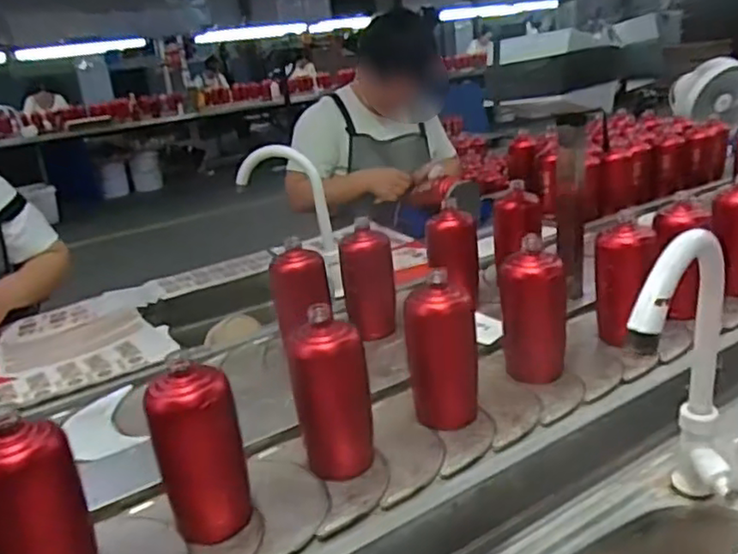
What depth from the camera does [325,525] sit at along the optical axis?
641 millimetres

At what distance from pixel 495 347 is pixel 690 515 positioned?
0.353 meters

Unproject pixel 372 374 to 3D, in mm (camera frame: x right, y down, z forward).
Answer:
(5, 137, 911)

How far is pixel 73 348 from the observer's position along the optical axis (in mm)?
1114

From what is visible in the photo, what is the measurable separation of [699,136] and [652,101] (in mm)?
353

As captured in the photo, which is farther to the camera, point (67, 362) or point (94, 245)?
point (94, 245)

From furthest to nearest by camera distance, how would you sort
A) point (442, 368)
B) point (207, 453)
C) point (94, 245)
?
1. point (94, 245)
2. point (442, 368)
3. point (207, 453)

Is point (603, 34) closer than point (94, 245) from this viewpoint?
Yes

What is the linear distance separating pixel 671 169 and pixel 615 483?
3.821 ft

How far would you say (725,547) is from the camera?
2.069ft

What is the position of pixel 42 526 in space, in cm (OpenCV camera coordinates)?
(-27.7, 21.1, 55.2)

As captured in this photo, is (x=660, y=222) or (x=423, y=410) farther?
(x=660, y=222)

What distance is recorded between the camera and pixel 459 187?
153.0 cm

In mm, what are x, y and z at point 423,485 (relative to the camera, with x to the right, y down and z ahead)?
(57, 219, 684)

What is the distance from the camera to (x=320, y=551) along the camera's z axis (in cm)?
61.0

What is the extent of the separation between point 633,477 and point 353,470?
0.994ft

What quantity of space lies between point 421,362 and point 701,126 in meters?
1.342

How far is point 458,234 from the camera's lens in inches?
40.48

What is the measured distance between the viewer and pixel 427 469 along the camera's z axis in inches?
27.76

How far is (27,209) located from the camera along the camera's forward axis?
1.383 m

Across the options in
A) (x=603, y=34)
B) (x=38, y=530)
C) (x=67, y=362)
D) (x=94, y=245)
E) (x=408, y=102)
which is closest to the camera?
(x=38, y=530)

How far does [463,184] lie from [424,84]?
52.3cm

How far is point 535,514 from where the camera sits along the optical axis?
0.694 meters
